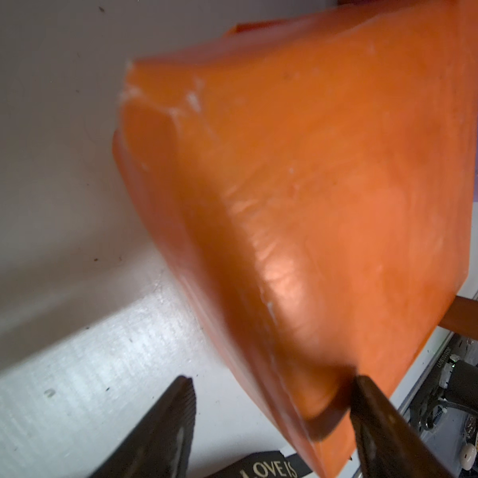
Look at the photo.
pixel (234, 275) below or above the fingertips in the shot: above
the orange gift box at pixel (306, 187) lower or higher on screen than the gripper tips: higher
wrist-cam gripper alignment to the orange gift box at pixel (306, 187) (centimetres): right 1, up 7
